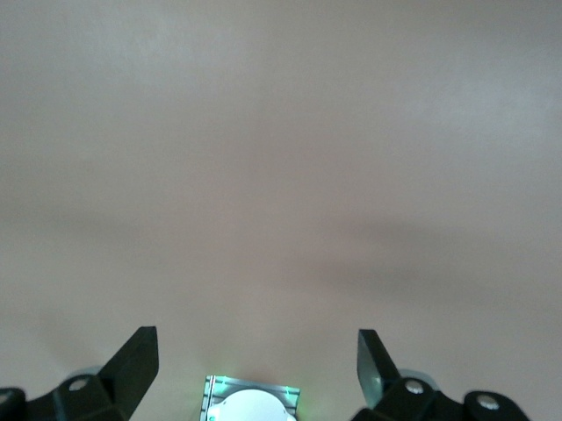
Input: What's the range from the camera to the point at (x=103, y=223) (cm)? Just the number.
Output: 60.2
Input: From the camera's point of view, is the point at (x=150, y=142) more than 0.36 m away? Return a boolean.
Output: True
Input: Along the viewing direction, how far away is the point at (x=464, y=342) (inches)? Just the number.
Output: 26.5
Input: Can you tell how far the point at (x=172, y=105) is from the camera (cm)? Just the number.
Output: 54.7
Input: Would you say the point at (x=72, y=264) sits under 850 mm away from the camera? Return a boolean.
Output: True
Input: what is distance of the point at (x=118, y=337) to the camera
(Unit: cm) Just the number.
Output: 66.8
